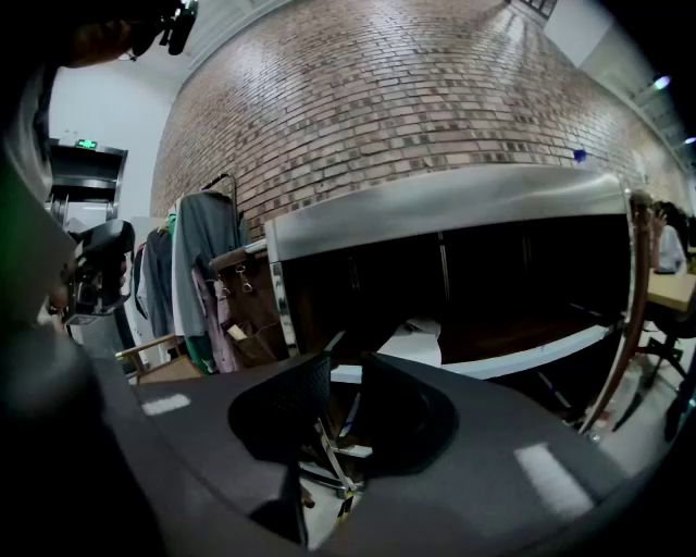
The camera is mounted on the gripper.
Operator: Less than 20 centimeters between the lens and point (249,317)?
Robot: Nope.
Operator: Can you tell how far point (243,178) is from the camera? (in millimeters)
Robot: 811 millimeters.
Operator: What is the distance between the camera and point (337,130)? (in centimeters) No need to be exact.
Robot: 63 centimeters.
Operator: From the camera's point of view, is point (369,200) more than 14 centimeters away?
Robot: Yep.
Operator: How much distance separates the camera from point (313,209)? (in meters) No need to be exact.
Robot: 0.24 meters.
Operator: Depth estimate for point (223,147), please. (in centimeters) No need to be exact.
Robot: 83 centimeters.
